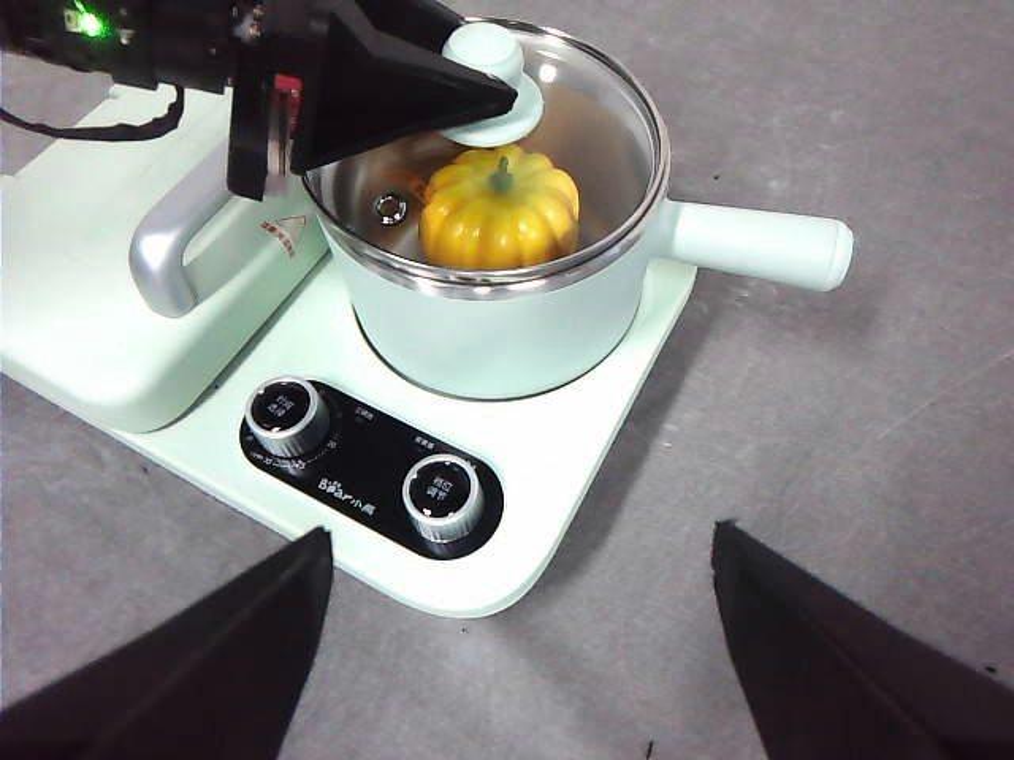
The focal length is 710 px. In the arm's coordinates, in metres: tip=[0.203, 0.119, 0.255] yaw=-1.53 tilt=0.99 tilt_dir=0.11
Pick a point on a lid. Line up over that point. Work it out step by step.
Lid: at (610, 103)
Where the gripper would land: (571, 752)
Error right in the image ≈ 0.030 m
Error up in the image ≈ 0.241 m
Image right, in the arm's axes = (cos(yaw), sin(yaw)) = (cos(-1.53), sin(-1.53)) = (0.041, -0.999)
Image up, in the arm's axes = (-sin(yaw), cos(yaw)) = (0.999, 0.041)
Move = error right * image right + error up * image up = 0.030 * (0.041, -0.999) + 0.241 * (0.999, 0.041) = (0.242, -0.020) m
Target = tip + move = (0.203, 0.119) + (0.242, -0.020) = (0.445, 0.099) m
Distance to move = sqrt(0.242^2 + (-0.020)^2) = 0.243 m
Lined up already (within 0.02 m)? 0.243 >= 0.02, so no
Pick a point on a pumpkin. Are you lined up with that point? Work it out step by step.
Pumpkin: at (495, 211)
Where the gripper would land: (571, 752)
Error right in the image ≈ -0.025 m
Error up in the image ≈ 0.213 m
Image right, in the arm's axes = (cos(yaw), sin(yaw)) = (cos(-1.53), sin(-1.53)) = (0.041, -0.999)
Image up, in the arm's axes = (-sin(yaw), cos(yaw)) = (0.999, 0.041)
Move = error right * image right + error up * image up = -0.025 * (0.041, -0.999) + 0.213 * (0.999, 0.041) = (0.212, 0.034) m
Target = tip + move = (0.203, 0.119) + (0.212, 0.034) = (0.415, 0.153) m
Distance to move = sqrt(0.212^2 + 0.034^2) = 0.215 m
Lined up (within 0.02 m)? 0.215 >= 0.02, so no
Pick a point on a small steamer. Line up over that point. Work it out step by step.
Small steamer: at (507, 325)
Where the gripper would land: (571, 752)
Error right in the image ≈ -0.017 m
Error up in the image ≈ 0.139 m
Image right, in the arm's axes = (cos(yaw), sin(yaw)) = (cos(-1.53), sin(-1.53)) = (0.041, -0.999)
Image up, in the arm's axes = (-sin(yaw), cos(yaw)) = (0.999, 0.041)
Move = error right * image right + error up * image up = -0.017 * (0.041, -0.999) + 0.139 * (0.999, 0.041) = (0.138, 0.023) m
Target = tip + move = (0.203, 0.119) + (0.138, 0.023) = (0.341, 0.142) m
Distance to move = sqrt(0.138^2 + 0.023^2) = 0.140 m
Lined up already (within 0.02 m)? 0.140 >= 0.02, so no
